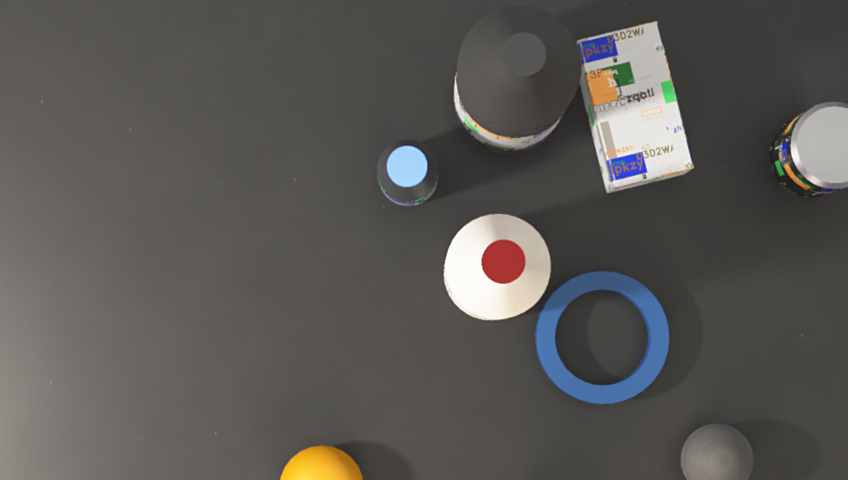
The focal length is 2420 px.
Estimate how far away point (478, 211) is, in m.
1.95
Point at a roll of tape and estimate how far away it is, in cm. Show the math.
Pixel: (653, 345)
Opposite edges: (543, 308), (661, 367)
Apparent span = √((661 - 543)² + (367 - 308)²) = 132 px
True span ≈ 10.4 cm
Distance = focal length · true span / apparent span = 2420 · 10.4 / 132 = 190.7 cm
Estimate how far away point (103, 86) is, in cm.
194.9
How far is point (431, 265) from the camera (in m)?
1.94
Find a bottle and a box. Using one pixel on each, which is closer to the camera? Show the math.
Bottle: at (497, 267), depth ≈ 164.2 cm
Box: at (632, 107), depth ≈ 187.0 cm
Comparison: 164.2 < 187.0
Answer: bottle
